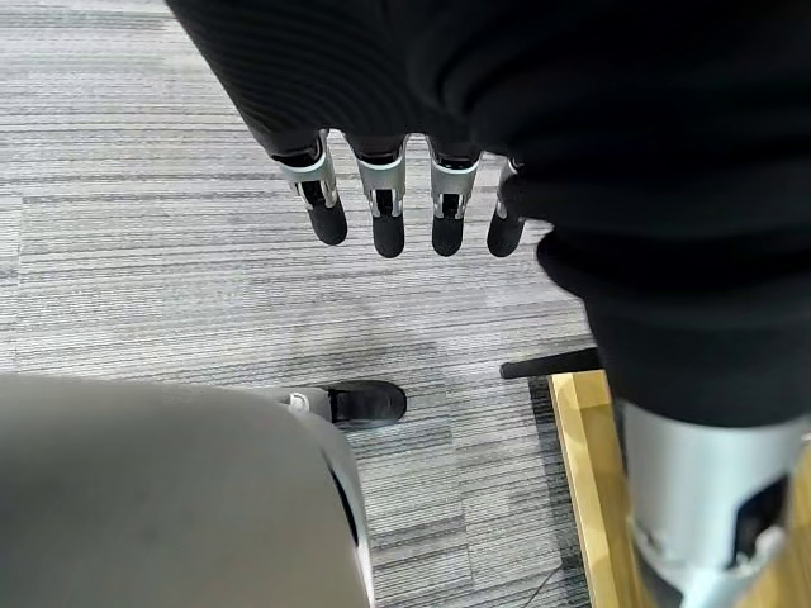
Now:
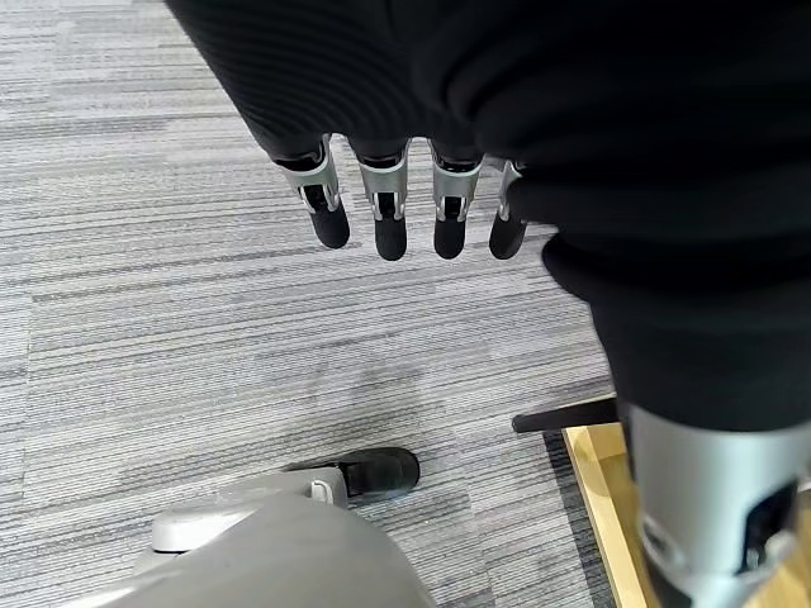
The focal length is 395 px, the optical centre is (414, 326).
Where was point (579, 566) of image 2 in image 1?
[548, 505]
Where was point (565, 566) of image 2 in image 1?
[535, 503]
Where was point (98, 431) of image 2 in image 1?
[90, 338]
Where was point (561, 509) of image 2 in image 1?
[538, 452]
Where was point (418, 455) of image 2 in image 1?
[406, 391]
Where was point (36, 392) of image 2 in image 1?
[27, 294]
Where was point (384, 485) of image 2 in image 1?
[371, 415]
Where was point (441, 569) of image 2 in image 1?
[418, 495]
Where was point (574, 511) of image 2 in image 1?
[550, 455]
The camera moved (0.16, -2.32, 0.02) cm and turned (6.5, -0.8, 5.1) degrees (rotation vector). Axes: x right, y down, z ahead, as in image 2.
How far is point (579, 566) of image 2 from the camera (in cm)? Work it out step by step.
In image 1: (548, 505)
Lens distortion: small
With the camera's turn undone = (548, 505) rotated by (-6.5, 0.8, -5.1) degrees = (581, 549)
Disparity in y = 549 - 566 = -17 px
Pixels from centre = 549 - 326 = 223 px
Depth = (focal length * move down - pixels from centre * move ahead) / disparity = (395 * (-2.32) - 223 * 0.02) / (-17) = (-916.4 - 4.46) / (-17) = -920.86 / (-17) = 54.2 cm
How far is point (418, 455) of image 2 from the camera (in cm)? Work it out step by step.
In image 1: (406, 391)
Lens distortion: small
With the camera's turn undone = (406, 391) rotated by (-6.5, 0.8, -5.1) degrees = (419, 438)
Disparity in y = 438 - 455 = -17 px
Pixels from centre = 438 - 326 = 112 px
Depth = (focal length * move down - pixels from centre * move ahead) / disparity = (395 * (-2.32) - 112 * 0.02) / (-17) = (-916.4 - 2.24) / (-17) = -918.64 / (-17) = 54.0 cm
